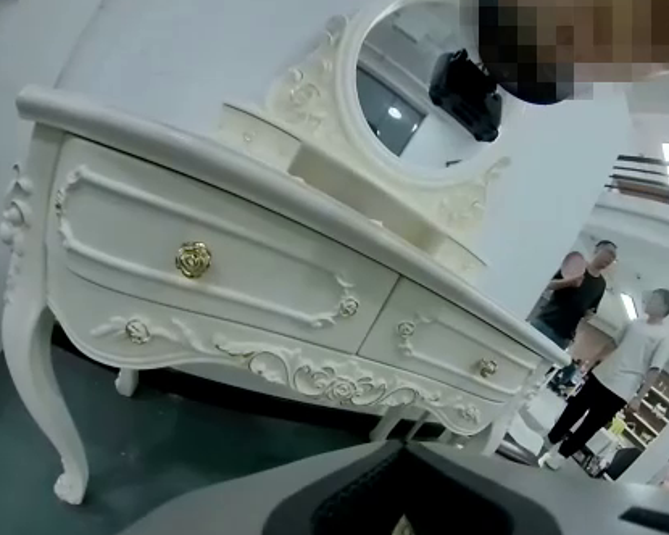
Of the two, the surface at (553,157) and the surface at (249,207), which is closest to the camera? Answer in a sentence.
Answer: Of the two, the surface at (553,157) and the surface at (249,207), the one nearest the camera is the surface at (249,207).
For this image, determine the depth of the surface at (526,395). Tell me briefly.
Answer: The depth of the surface at (526,395) is 37.3 cm.
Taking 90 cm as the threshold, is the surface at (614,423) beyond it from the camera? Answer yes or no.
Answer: Yes.
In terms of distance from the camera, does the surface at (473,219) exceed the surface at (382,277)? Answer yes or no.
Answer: Yes.
